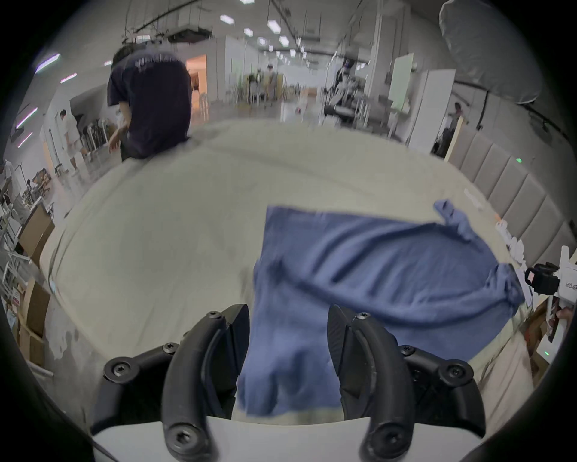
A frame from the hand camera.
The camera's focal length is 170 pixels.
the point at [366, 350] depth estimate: 0.059 m.
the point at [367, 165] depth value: 0.504 m.
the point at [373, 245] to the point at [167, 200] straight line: 0.419 m.
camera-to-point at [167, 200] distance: 0.311 m.
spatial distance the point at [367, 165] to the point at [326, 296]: 0.479 m.
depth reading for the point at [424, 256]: 0.254 m.
